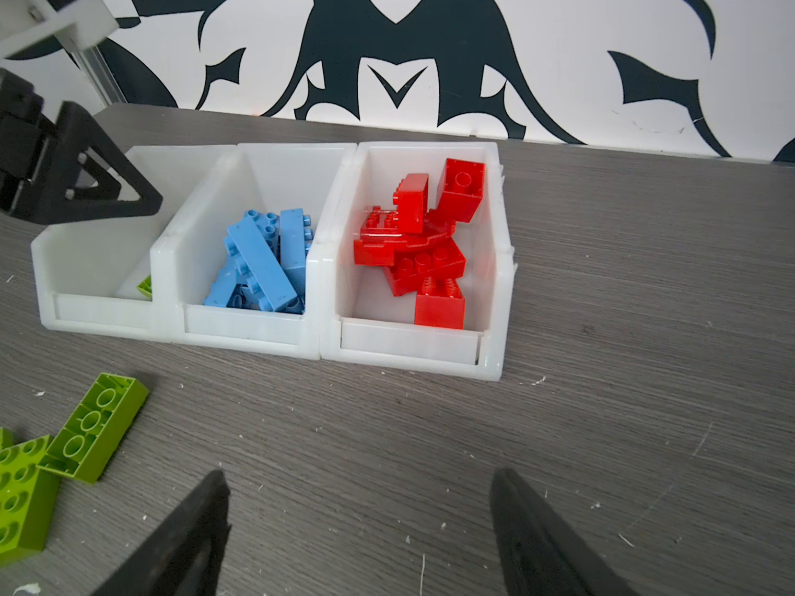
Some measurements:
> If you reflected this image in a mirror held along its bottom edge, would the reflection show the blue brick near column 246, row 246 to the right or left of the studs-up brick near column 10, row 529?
right
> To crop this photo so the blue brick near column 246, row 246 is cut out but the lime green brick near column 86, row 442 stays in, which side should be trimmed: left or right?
right
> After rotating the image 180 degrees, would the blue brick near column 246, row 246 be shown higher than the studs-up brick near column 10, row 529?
no
